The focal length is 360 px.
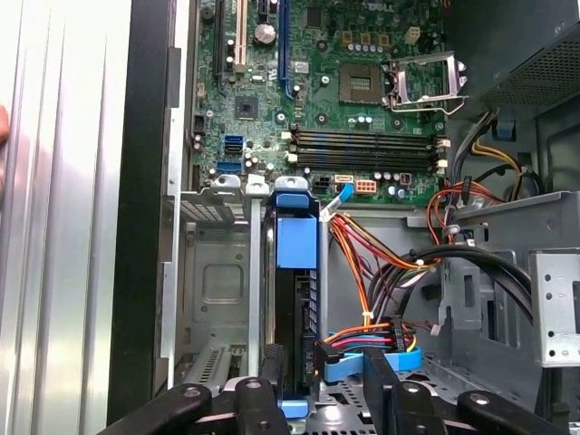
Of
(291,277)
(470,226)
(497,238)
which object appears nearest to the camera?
(291,277)

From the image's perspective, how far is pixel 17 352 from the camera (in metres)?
0.32

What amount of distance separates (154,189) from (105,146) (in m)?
0.22

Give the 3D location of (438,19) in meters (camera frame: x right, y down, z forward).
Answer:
(0.158, -0.215, 0.377)

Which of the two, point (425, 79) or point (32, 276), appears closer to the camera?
point (32, 276)

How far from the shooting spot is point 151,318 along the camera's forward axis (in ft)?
0.54

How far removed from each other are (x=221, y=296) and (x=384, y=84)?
26.6 cm

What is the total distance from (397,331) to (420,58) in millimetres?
282

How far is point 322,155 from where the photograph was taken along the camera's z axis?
1.123 ft

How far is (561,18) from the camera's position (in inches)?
9.23

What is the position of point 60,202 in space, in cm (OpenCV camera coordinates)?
(-21.7, -1.8, 33.5)

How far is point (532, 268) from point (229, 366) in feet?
0.69

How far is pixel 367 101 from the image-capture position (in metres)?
0.36

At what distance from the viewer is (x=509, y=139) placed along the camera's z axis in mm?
381

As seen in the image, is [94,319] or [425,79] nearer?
[94,319]

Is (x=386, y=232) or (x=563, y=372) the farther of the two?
(x=386, y=232)

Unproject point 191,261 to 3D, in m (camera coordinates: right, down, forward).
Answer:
(-0.093, 0.037, 0.339)

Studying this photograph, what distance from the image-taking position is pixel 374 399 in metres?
0.13

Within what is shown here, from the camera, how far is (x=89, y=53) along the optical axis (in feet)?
1.16

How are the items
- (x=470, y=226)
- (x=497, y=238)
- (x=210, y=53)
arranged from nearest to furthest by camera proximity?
(x=497, y=238) → (x=470, y=226) → (x=210, y=53)

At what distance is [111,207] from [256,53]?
20.5 cm

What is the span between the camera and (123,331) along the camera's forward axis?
16.3cm
